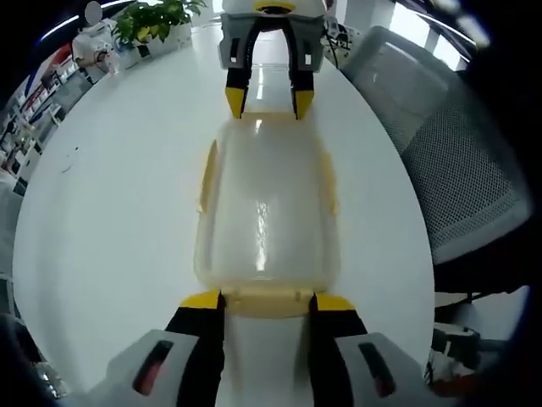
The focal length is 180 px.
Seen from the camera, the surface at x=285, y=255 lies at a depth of 14 centimeters.
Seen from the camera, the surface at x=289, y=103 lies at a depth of 22 centimeters.
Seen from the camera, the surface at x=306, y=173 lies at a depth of 17 centimeters.
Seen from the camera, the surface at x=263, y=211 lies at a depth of 15 centimeters.
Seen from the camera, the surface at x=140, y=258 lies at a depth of 13 centimeters.
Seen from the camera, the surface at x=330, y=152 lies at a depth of 18 centimeters.
